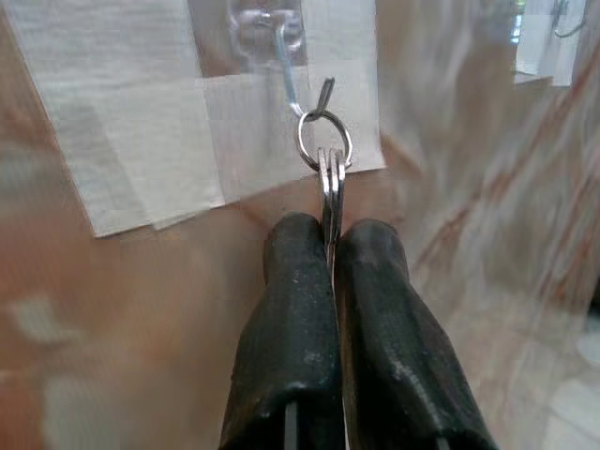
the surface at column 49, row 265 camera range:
0.097 meters
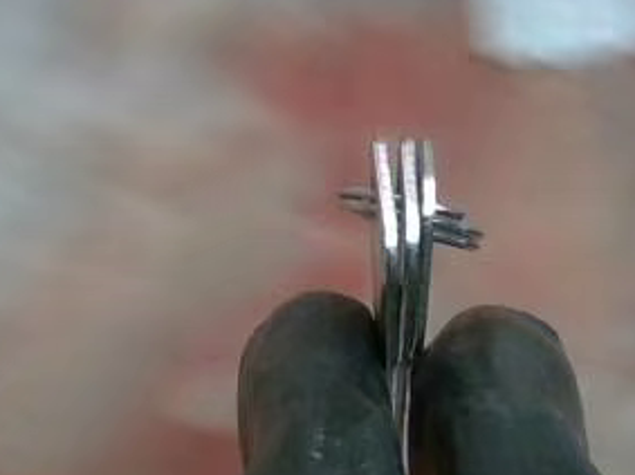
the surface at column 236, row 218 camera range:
0.153 meters
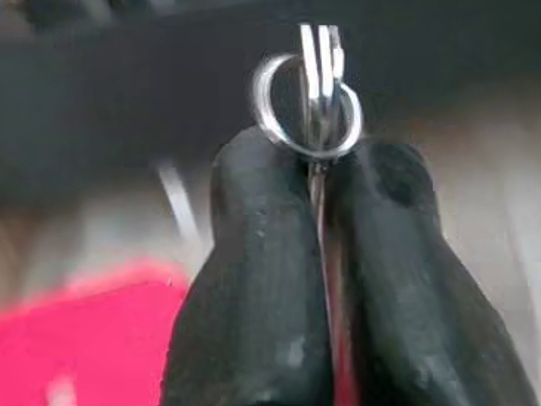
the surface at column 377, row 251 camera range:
0.067 meters
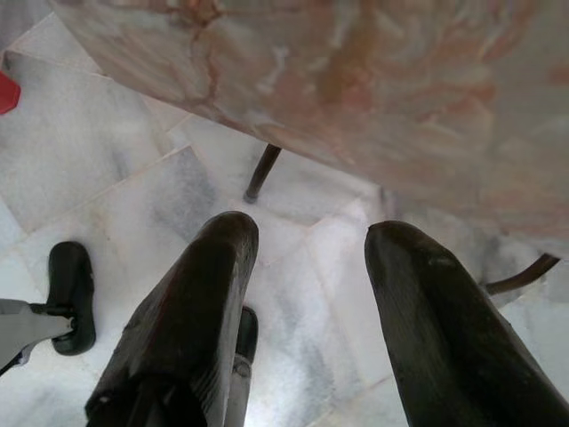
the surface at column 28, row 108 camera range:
0.670 meters
